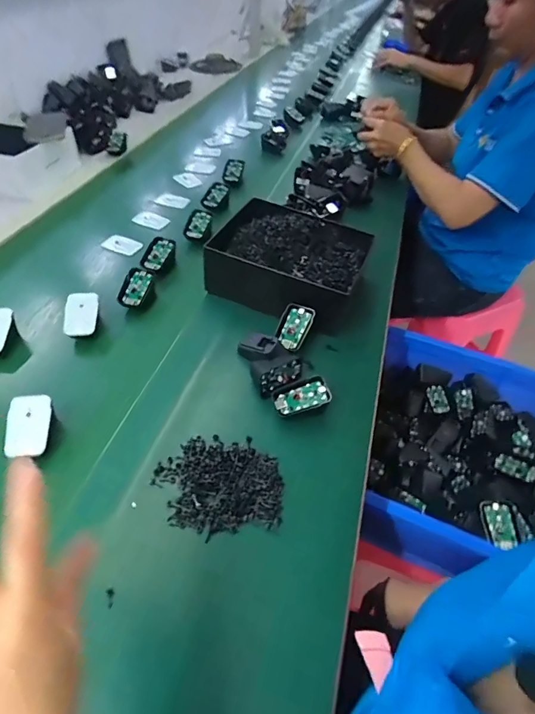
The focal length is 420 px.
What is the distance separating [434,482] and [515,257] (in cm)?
58.8

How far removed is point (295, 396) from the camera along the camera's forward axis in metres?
0.529

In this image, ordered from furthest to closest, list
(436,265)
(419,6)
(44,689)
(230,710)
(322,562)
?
(419,6) → (436,265) → (322,562) → (230,710) → (44,689)

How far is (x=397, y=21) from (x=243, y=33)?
93.0 centimetres

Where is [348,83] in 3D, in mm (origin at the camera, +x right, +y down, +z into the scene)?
(328, -1105, 1679)

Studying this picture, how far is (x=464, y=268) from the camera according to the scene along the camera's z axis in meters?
1.008

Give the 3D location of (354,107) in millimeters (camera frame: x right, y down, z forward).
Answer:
(280, -801, 1336)

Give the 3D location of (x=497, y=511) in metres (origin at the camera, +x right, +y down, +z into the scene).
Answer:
(0.338, 0.227, 0.611)

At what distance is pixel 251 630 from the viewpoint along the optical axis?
0.427 metres

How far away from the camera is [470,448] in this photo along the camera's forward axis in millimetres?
776

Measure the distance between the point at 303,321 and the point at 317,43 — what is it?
6.553 ft

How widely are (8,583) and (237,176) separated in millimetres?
921

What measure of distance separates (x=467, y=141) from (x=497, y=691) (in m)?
1.049

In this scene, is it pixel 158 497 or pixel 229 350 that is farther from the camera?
pixel 229 350

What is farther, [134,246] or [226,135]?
[226,135]

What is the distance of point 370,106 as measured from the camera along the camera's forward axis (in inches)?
38.37

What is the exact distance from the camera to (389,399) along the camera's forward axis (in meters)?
0.939

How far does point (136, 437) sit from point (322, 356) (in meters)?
0.283

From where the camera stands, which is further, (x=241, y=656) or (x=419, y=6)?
(x=419, y=6)

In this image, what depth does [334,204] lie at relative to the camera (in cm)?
88.7

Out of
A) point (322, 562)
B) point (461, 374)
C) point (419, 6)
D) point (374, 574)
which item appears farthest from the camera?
point (419, 6)

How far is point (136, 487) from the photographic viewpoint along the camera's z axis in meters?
0.461

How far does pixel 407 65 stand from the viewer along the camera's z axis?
1709 mm
